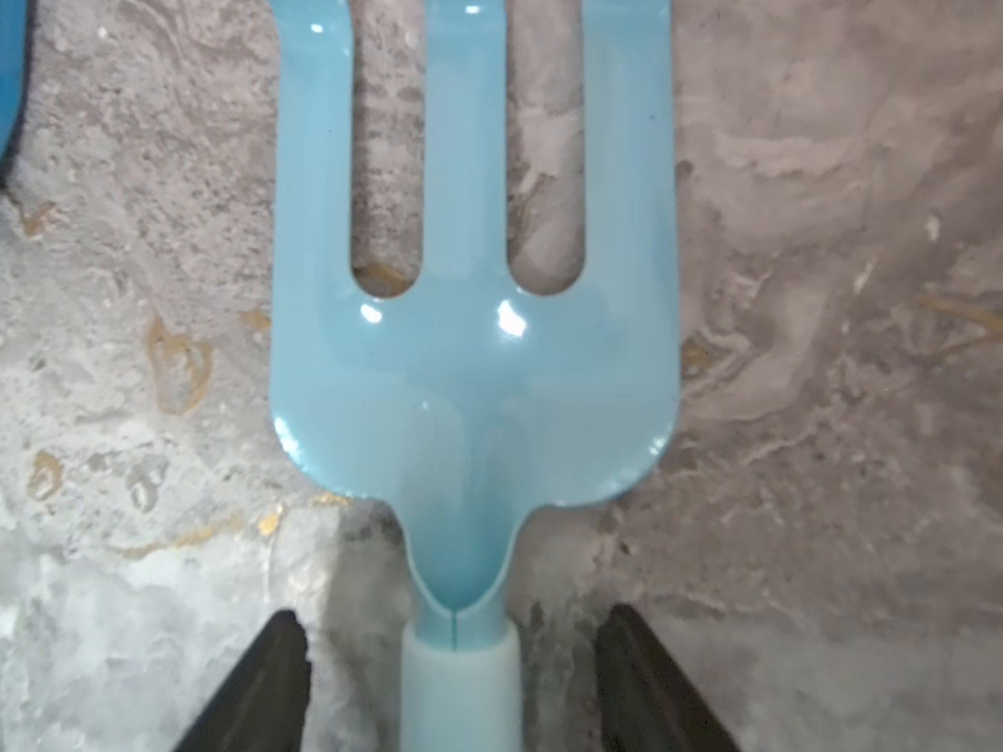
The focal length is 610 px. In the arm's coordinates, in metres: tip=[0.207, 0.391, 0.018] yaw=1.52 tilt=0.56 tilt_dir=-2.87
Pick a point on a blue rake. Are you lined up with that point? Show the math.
Blue rake: pixel (471, 401)
Where the gripper would land: (461, 645)
Gap right in the picture ≈ 0.001 m
Gap up in the picture ≈ 0.035 m
Picture right, in the arm's axes = (cos(yaw), sin(yaw)) = (cos(1.52), sin(1.52)) = (0.051, 0.999)
Picture up, in the arm's axes = (-sin(yaw), cos(yaw)) = (-0.999, 0.051)
Move = gap right × picture right + gap up × picture up = 0.001 × (0.051, 0.999) + 0.035 × (-0.999, 0.051) = (-0.035, 0.003) m
Goal = tip + move = (0.207, 0.391) + (-0.035, 0.003) = (0.172, 0.394) m
Length of the move = √((-0.035)² + 0.003²) = 0.035 m
Lined up (within 0.02 m)? 0.035 ≥ 0.02, so no
